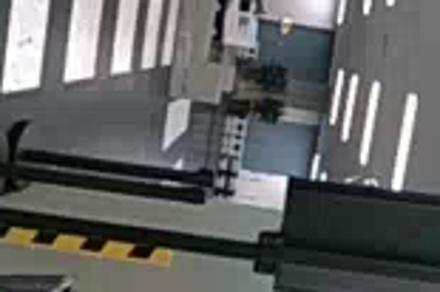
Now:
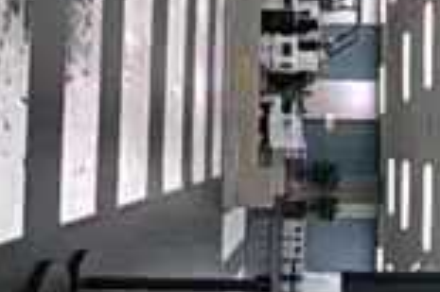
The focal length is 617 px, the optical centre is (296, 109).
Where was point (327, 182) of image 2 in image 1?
[275, 85]
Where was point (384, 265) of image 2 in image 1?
[319, 172]
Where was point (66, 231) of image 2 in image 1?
[8, 100]
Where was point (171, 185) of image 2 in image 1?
[119, 67]
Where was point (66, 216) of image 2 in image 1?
[9, 85]
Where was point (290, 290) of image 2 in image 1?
[225, 185]
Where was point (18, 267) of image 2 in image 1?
out of view
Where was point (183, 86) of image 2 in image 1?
out of view
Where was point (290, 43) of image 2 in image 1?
out of view
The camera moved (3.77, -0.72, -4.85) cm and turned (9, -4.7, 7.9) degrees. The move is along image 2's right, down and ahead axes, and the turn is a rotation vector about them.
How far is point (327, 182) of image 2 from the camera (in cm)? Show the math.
Same point in image 1: (275, 85)
Lens distortion: small
Corrected for the turn = (275, 85) rotated by (-9, 4.7, -7.9) degrees = (329, 182)
Disparity in x = 329 − 327 = 2 px, too small to triangulate
Estimated depth ≈ 1021.8 cm
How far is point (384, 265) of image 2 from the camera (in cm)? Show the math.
Same point in image 1: (319, 172)
Lens distortion: small
Corrected for the turn = (319, 172) rotated by (-9, 4.7, -7.9) degrees = (387, 265)
Disparity in x = 387 − 384 = 3 px, too small to triangulate
Estimated depth ≈ 1024.2 cm
